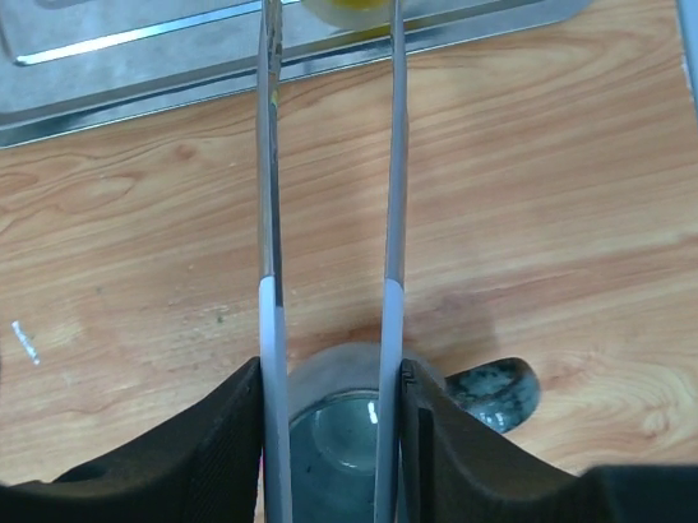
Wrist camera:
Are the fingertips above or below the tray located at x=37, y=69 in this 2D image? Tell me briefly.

The fingertips appear below the tray located at x=37, y=69 in the 2D image.

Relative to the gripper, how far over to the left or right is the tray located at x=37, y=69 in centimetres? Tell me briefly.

15.9 centimetres to the left, more or less.

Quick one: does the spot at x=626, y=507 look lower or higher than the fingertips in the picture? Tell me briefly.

The spot at x=626, y=507 is lower in the picture.

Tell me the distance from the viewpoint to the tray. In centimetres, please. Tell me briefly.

Roughly 27.9 centimetres.

